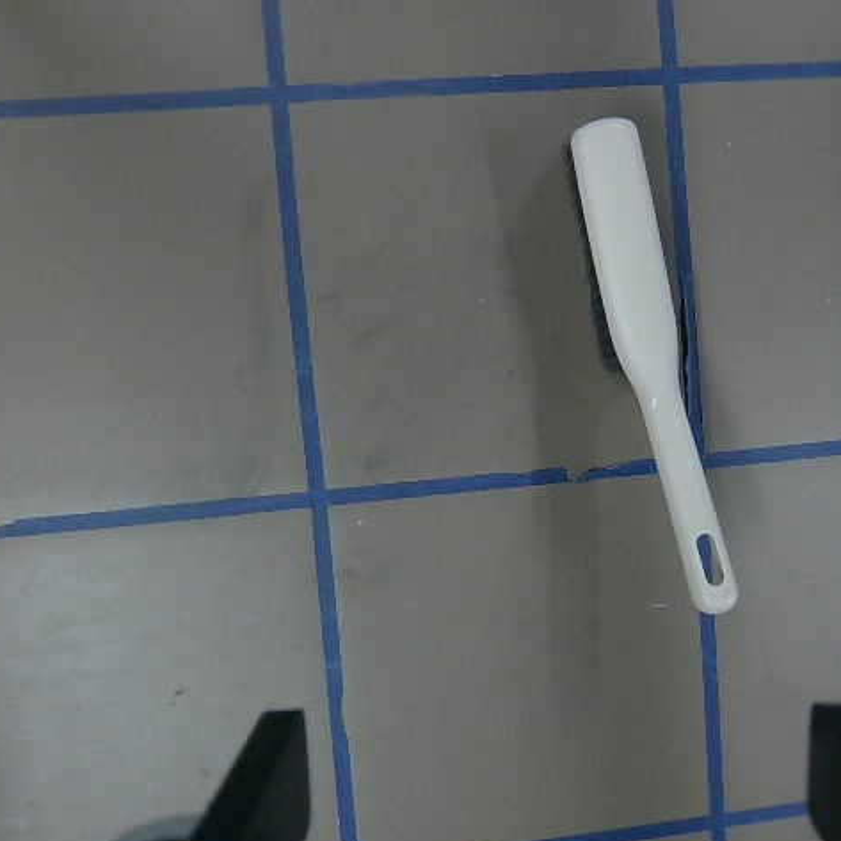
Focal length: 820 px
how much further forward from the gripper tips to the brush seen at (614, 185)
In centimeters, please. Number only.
30.7
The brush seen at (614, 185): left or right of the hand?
right
